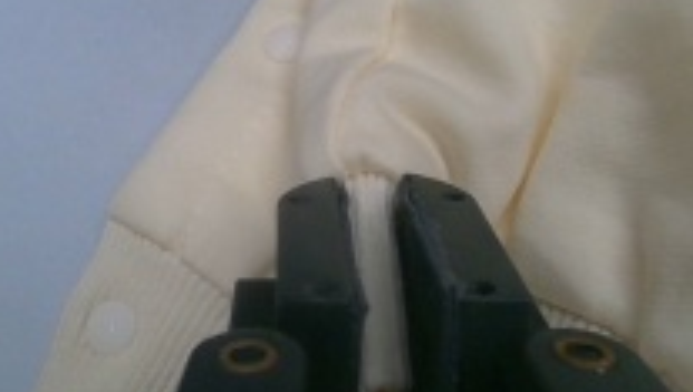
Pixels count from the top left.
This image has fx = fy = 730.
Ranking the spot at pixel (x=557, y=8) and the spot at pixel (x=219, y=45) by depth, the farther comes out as the spot at pixel (x=219, y=45).
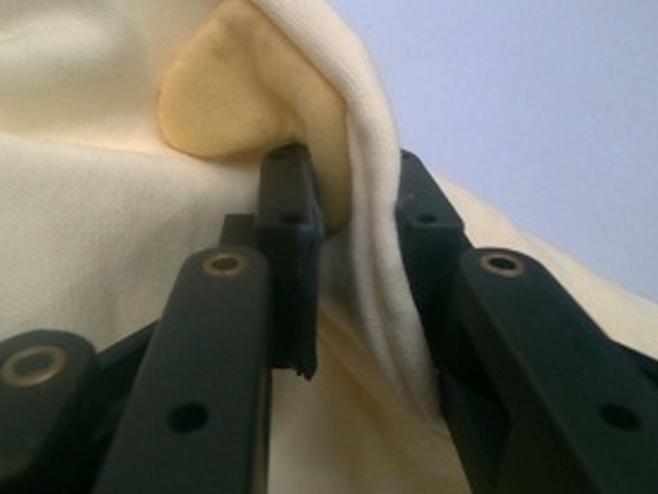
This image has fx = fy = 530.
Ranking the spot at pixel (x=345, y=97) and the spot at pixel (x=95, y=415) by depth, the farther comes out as the spot at pixel (x=345, y=97).
